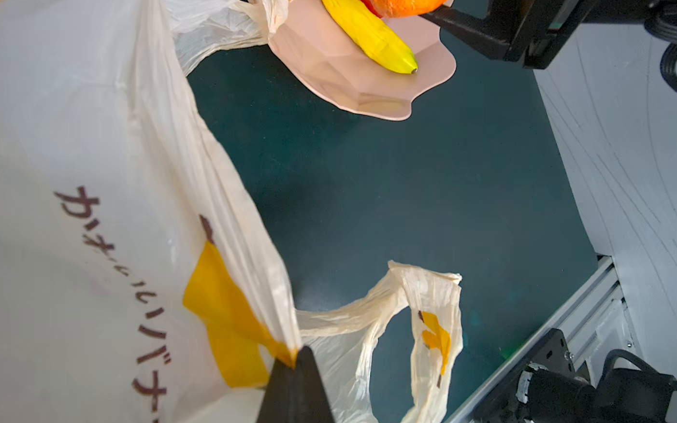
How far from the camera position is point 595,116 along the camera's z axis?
57.1 centimetres

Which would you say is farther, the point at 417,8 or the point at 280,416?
the point at 417,8

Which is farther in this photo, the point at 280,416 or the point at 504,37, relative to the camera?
the point at 504,37

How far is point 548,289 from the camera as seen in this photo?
52.8cm

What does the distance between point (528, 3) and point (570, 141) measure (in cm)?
50.8

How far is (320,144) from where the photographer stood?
329 mm

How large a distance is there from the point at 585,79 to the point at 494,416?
1.607 ft

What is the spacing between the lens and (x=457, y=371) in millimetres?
410

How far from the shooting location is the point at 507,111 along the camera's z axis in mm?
515

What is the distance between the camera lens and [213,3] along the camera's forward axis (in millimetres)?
122

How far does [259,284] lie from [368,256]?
11.20 inches

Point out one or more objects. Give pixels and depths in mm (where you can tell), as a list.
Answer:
- plastic bag (34, 147)
- worktop (360, 187): 353 mm
- banana (355, 16): 328 mm
- pink dish (339, 77): 331 mm

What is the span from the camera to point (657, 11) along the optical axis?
0.165m

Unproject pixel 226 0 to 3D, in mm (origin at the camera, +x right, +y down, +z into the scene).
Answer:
(-48, -85, 129)

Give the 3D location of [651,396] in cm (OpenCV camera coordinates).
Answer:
(29.4, 16.3, 36.8)

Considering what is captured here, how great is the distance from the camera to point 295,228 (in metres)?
0.306

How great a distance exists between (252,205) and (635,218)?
2.291ft
